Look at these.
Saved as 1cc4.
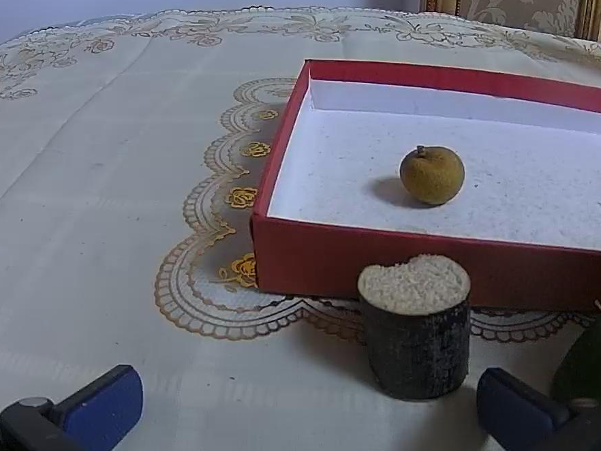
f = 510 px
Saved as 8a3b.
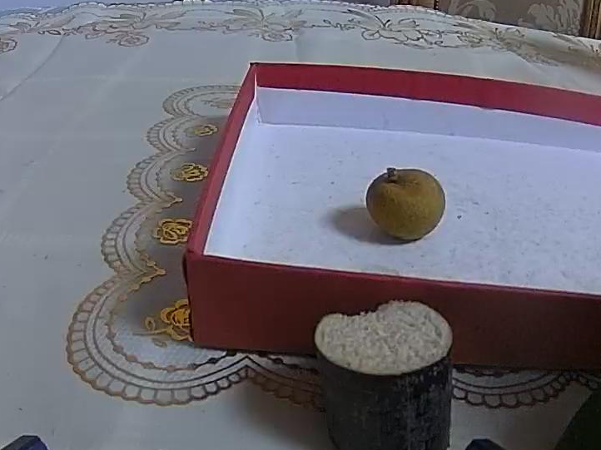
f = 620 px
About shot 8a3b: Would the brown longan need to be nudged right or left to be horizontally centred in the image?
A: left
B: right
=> A
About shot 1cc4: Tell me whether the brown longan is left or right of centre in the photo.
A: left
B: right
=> B
